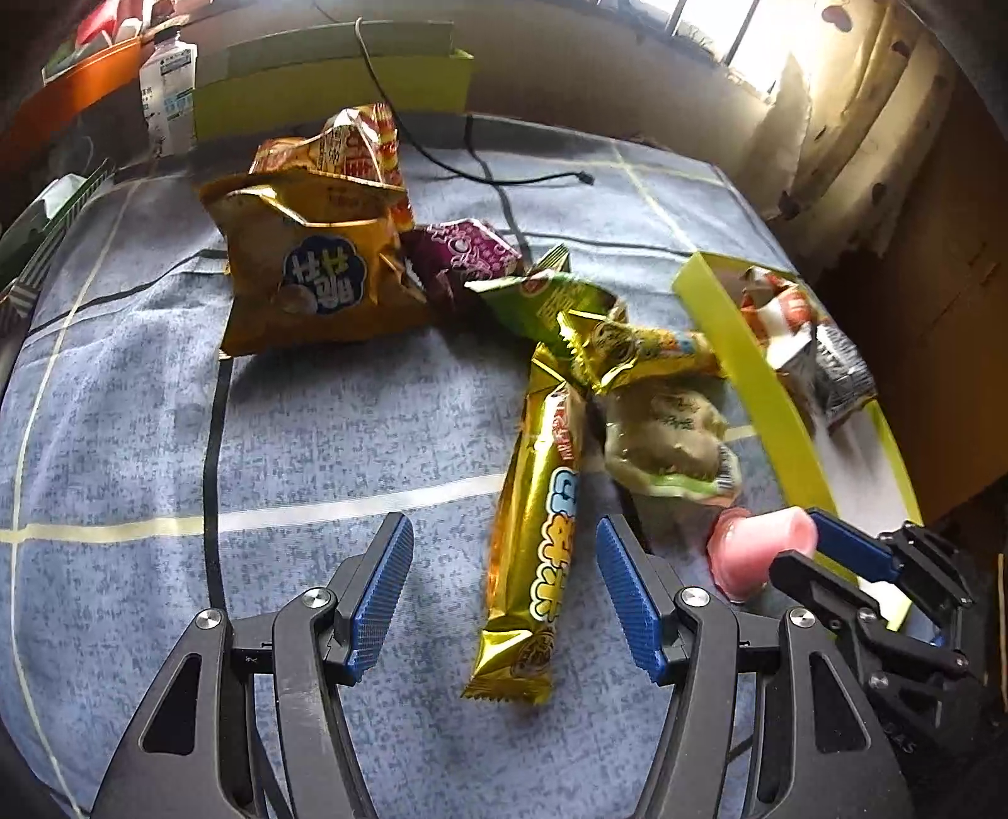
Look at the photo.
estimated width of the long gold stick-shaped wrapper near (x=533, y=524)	1.1 in
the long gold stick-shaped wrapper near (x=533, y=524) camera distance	4.7 in
